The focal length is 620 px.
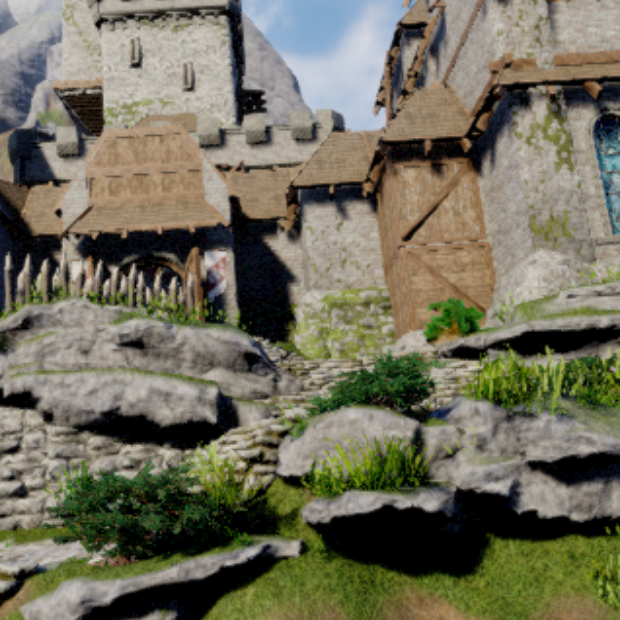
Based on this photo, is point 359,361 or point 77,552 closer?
point 77,552

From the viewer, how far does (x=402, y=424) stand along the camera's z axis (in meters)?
8.58

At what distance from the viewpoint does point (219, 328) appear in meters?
15.5

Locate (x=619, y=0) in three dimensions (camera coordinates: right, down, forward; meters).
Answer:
(9.67, -9.66, 20.19)

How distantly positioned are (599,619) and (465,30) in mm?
20083

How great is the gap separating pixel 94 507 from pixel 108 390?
5.31 meters

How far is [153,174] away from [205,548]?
19.2m

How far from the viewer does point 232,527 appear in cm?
909

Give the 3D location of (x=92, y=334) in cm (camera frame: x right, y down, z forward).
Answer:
(-527, 61, 1492)

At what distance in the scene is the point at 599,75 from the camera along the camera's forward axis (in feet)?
62.6

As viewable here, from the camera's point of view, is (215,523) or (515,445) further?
(515,445)

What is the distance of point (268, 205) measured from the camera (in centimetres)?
2749

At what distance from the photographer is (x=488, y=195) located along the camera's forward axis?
21367 mm

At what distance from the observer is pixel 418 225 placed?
21202 mm

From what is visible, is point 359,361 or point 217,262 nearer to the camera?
point 359,361

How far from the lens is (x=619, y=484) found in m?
8.80

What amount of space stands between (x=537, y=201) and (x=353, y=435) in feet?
40.7

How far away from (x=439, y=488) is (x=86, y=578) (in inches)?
181

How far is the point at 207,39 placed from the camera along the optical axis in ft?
160

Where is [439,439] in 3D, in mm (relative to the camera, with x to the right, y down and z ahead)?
(1824, 1846, 8830)

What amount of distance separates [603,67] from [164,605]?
63.7 ft

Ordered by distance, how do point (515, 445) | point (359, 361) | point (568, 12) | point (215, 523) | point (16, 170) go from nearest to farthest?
point (215, 523) → point (515, 445) → point (359, 361) → point (568, 12) → point (16, 170)

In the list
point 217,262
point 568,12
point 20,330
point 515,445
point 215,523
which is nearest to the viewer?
point 215,523
